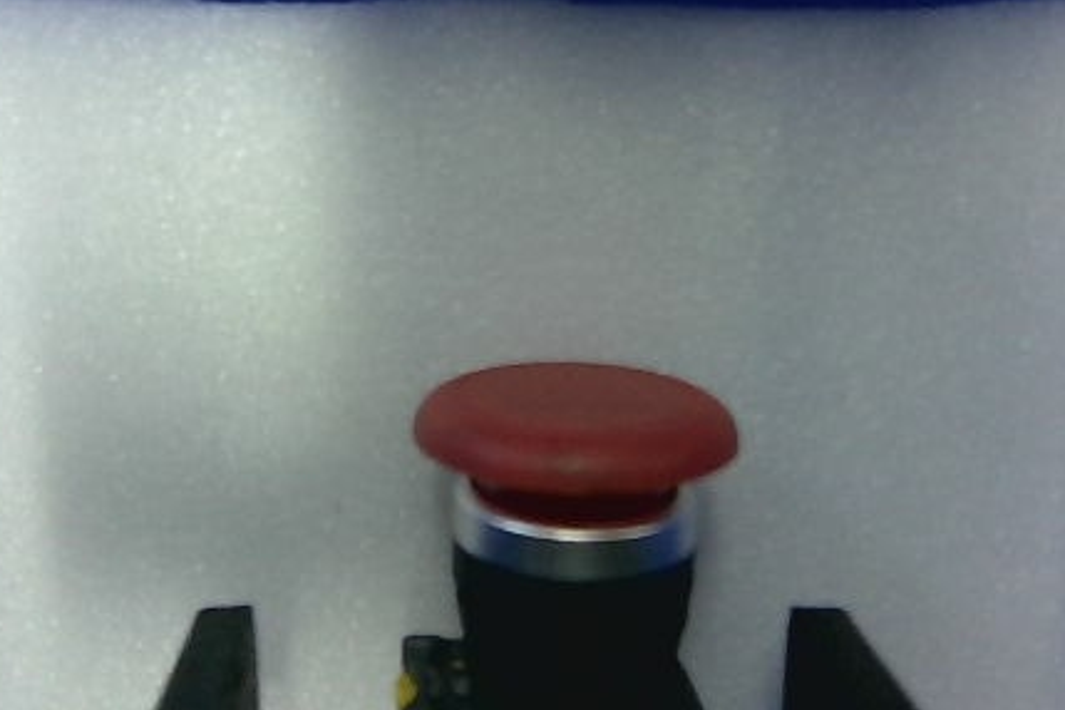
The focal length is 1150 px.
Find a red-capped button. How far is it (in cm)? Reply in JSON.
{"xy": [525, 428], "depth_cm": 13.0}
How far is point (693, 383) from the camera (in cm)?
16.0
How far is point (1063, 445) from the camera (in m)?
0.160
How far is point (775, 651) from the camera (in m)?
0.164
